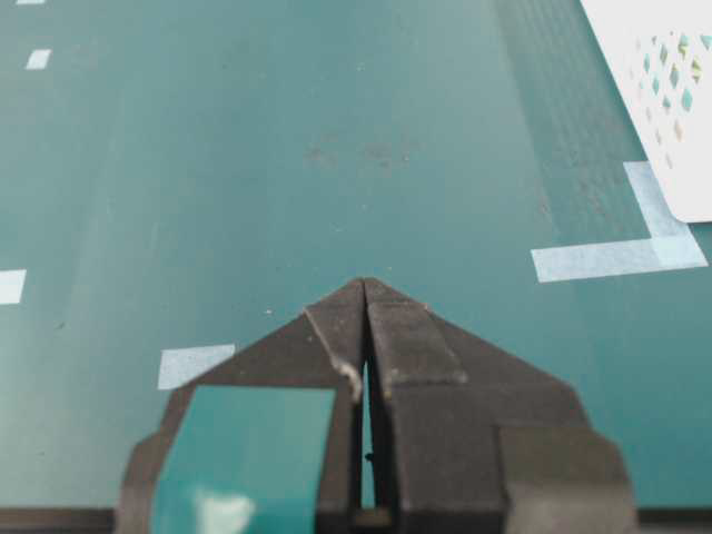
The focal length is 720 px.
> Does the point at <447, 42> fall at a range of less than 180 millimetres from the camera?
no
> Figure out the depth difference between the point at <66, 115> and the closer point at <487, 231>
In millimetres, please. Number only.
59
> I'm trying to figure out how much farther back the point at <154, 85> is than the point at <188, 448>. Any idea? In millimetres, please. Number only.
316
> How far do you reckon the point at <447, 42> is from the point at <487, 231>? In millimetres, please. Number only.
145
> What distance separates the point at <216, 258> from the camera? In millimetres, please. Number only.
318
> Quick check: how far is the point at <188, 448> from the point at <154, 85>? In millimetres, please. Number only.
351
